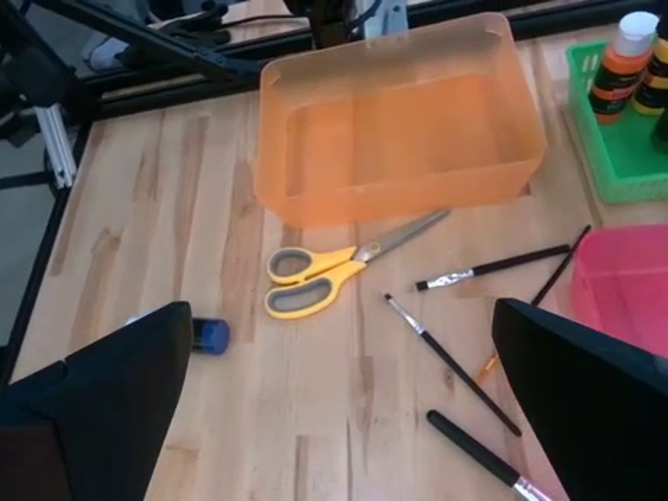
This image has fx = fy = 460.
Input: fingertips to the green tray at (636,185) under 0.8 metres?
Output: yes
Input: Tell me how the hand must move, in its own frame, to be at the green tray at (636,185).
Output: It's 24.6 centimetres right, 2.4 centimetres down and 25.3 centimetres forward.
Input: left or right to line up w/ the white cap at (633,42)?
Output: Easy: right.
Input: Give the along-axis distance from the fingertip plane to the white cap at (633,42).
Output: Around 29.4 centimetres forward.
